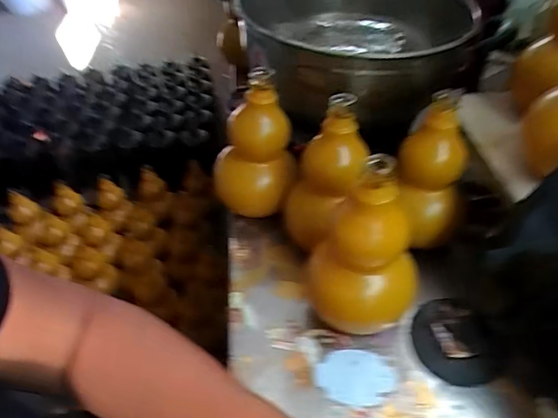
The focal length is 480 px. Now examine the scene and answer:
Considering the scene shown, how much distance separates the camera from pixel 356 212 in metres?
0.383

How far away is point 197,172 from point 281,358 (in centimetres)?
78.0

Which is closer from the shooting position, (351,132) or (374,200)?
(374,200)

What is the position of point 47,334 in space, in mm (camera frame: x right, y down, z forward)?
(-157, 85, 325)

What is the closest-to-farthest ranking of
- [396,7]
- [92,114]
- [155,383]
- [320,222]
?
1. [155,383]
2. [320,222]
3. [396,7]
4. [92,114]

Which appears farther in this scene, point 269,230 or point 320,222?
point 269,230

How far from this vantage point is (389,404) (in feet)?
1.367

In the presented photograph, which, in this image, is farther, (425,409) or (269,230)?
(269,230)

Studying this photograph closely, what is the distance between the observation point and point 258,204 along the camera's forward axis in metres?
0.580

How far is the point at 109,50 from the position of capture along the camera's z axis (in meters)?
2.202

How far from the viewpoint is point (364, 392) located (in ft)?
1.398

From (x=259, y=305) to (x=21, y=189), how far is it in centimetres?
93.2

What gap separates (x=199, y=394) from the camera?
0.306 m

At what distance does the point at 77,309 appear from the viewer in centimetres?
34.8

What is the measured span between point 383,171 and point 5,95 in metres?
1.467

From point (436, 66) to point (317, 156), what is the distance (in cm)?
19.4

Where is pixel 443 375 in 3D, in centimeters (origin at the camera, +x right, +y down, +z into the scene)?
(14.9, 15.1, 43.4)

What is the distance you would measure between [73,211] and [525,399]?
1.020 metres

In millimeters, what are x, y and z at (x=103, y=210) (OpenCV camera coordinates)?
(-437, 3, 1193)

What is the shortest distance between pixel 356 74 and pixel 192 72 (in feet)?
3.439

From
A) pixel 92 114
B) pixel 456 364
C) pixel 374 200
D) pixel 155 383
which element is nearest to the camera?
pixel 155 383

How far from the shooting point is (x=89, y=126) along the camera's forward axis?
1310 millimetres

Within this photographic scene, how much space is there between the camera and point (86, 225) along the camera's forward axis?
111.1 cm
